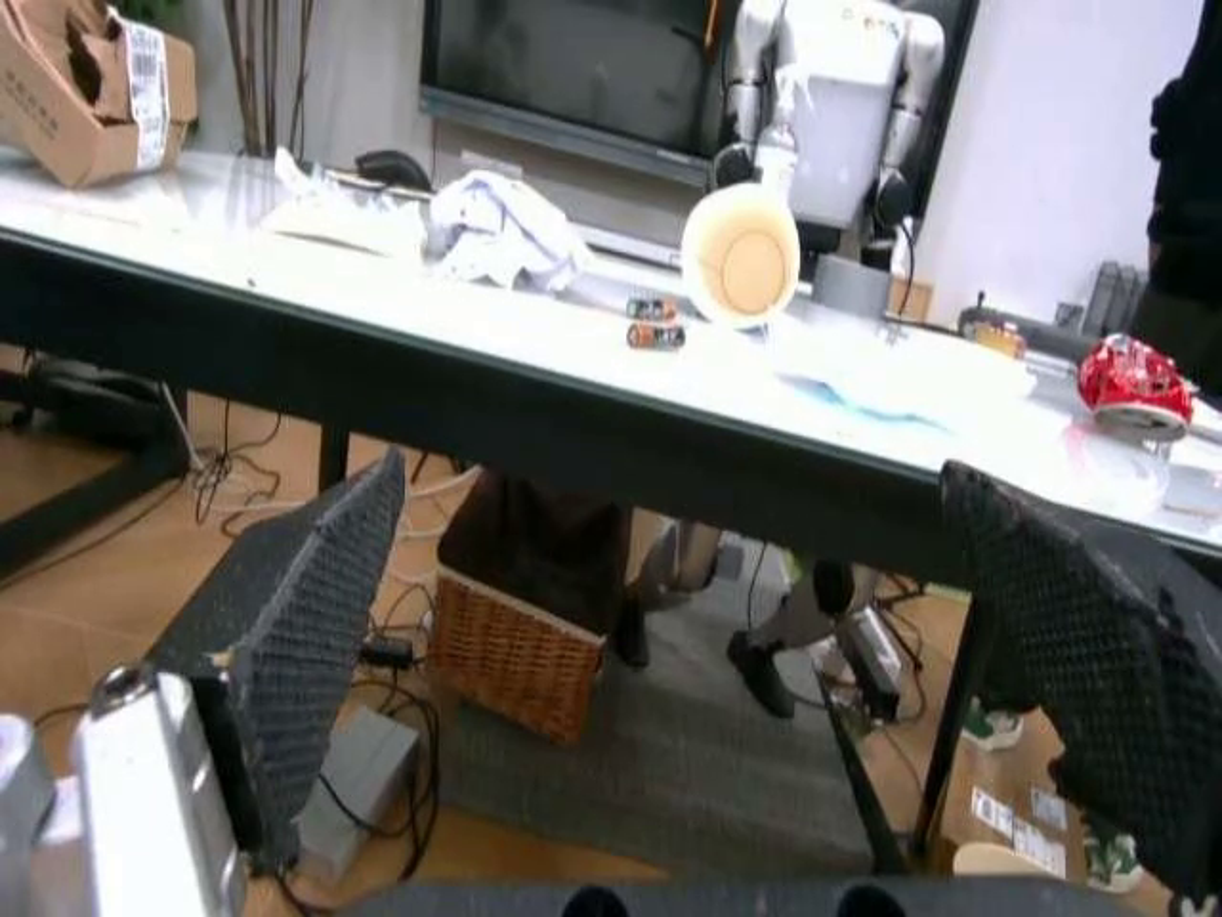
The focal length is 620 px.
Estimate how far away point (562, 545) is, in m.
1.419
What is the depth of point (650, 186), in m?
2.501
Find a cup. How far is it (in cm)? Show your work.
Location: (747, 251)
Edge pixels: (680, 255), (799, 255)
Size in pixels = 799 - 680 = 119 px
Real size ≈ 9.0 cm
Depth = focal length × real size / size in pixels = 620 × 9.0 / 119 = 46.9 cm
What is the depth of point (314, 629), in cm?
8.3
